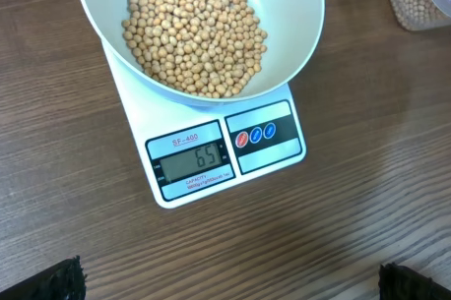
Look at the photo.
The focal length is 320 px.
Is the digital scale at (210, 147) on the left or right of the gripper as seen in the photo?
With respect to the fingers, the digital scale at (210, 147) is located on the left.
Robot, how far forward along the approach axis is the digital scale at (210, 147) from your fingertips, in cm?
Only counting the approach direction, the digital scale at (210, 147) is forward of the fingertip plane by 19.4cm.
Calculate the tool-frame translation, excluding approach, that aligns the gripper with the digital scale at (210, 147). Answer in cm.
The sideways and vertical offset from the gripper's axis to the digital scale at (210, 147) is 2.7cm to the left and 3.9cm down.
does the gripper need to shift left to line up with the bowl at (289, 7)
No.
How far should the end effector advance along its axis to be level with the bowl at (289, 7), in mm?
The axial distance from the jaws to the bowl at (289, 7) is 229mm.
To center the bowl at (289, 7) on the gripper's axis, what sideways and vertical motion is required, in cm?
The in-plane displacement from the gripper axis to the bowl at (289, 7) amounts to 4.1cm to the right and 7.4cm up.
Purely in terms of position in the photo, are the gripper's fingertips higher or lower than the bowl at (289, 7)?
The gripper's fingertips are lower in the photo.
